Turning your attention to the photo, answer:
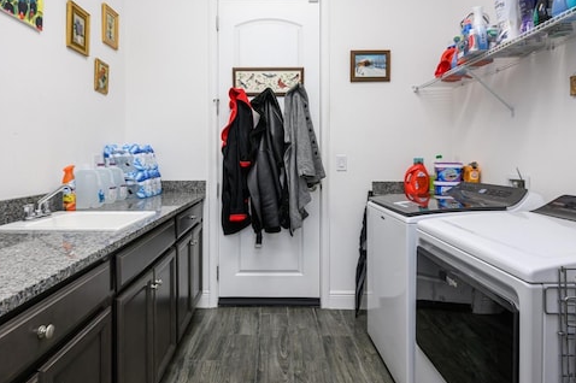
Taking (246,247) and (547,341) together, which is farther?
(246,247)

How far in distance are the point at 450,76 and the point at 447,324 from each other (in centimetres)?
158

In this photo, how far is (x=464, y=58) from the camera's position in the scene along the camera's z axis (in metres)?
1.84

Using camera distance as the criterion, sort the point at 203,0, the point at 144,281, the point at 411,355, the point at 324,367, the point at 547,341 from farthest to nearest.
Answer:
the point at 203,0, the point at 324,367, the point at 411,355, the point at 144,281, the point at 547,341

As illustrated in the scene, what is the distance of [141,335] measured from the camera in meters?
1.28

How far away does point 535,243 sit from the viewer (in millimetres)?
1008

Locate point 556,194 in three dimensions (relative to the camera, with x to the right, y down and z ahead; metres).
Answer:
(1.23, 0.00, 1.65)

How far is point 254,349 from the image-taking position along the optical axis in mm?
1955

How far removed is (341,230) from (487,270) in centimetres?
155

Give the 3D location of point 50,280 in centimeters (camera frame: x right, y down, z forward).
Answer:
(-52, 19, 69)

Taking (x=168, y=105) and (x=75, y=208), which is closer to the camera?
(x=75, y=208)

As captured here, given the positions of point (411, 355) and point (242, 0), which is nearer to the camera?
point (411, 355)

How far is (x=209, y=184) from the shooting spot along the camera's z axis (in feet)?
7.94

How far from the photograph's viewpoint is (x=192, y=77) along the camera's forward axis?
2350mm

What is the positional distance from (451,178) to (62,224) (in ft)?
7.36

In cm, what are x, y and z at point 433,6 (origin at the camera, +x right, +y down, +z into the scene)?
(107, -139, 245)

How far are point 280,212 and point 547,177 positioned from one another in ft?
4.80

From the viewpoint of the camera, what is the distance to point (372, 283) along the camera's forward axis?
1.98 m

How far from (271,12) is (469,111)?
5.13 feet

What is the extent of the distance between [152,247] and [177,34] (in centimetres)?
174

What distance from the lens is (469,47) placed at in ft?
5.78

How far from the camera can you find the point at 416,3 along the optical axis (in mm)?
2442

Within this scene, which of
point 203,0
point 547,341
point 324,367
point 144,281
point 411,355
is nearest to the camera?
point 547,341
